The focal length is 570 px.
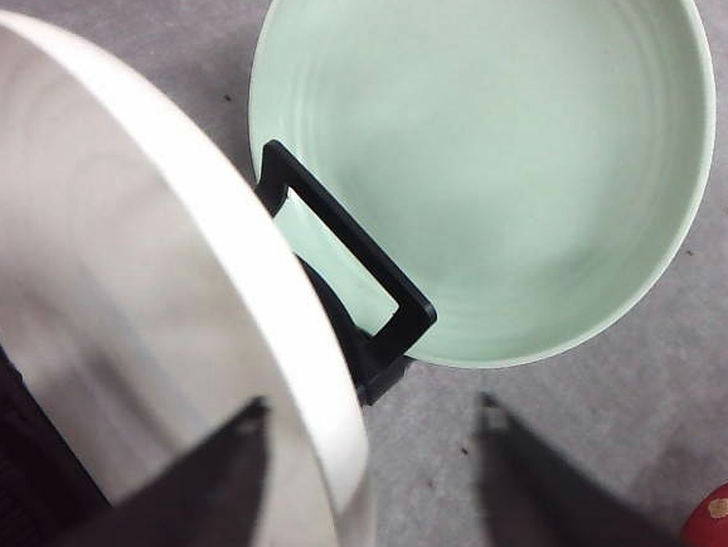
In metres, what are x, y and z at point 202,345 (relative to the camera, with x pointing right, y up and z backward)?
(-0.052, -0.023, -0.183)

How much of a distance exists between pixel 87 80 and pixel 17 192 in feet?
0.374

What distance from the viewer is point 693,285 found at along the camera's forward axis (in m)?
0.352

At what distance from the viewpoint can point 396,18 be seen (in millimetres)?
255

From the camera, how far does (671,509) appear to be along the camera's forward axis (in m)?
0.296

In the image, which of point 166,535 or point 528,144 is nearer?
point 166,535

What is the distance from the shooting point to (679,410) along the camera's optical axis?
12.53 inches

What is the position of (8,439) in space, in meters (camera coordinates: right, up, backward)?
(-0.151, -0.070, -0.246)

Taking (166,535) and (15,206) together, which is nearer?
(166,535)

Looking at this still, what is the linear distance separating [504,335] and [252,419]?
17.2 centimetres

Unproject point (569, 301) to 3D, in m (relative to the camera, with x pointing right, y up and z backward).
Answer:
(0.087, -0.012, -0.240)

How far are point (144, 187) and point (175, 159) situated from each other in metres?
0.061

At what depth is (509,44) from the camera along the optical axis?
0.772 ft

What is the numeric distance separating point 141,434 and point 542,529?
7.22 inches

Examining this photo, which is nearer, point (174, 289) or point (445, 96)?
point (174, 289)

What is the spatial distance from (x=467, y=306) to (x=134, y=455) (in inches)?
6.13

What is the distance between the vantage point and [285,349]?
0.104 m

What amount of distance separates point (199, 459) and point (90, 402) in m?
0.159

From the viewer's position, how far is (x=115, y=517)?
8.0cm

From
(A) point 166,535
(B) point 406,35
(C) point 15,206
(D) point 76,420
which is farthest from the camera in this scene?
(B) point 406,35

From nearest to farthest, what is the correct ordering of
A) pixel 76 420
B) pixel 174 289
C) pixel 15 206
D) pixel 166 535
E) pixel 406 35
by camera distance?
1. pixel 166 535
2. pixel 174 289
3. pixel 15 206
4. pixel 76 420
5. pixel 406 35

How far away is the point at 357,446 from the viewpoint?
0.380 feet

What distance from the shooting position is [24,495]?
0.780 ft
